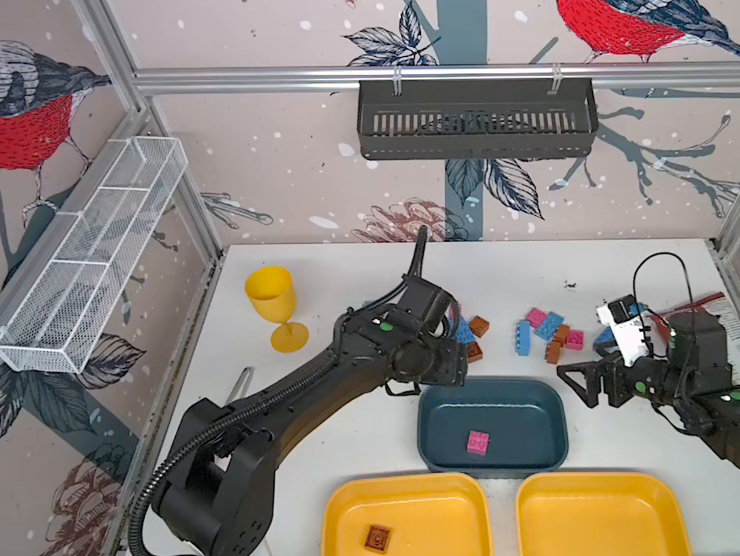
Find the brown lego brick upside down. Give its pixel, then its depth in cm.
(377, 538), 81.2 cm
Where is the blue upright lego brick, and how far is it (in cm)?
(523, 336), 106.2 cm
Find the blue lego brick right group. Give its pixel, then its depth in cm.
(552, 321), 110.6 cm
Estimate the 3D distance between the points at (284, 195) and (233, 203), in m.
0.126
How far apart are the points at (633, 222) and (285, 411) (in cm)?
99.2
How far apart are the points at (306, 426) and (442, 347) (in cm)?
30.3
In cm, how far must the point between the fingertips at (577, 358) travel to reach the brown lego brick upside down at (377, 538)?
41.2
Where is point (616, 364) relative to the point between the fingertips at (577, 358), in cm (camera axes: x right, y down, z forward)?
2.6, -0.5, -10.5
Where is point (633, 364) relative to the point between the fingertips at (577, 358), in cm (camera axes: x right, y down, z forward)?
5.3, -0.4, -9.5
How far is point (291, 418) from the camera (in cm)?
50.3
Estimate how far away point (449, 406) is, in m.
0.973
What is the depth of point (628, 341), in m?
0.743
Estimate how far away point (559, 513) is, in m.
0.860
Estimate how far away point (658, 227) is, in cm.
125.7
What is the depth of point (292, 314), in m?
1.011
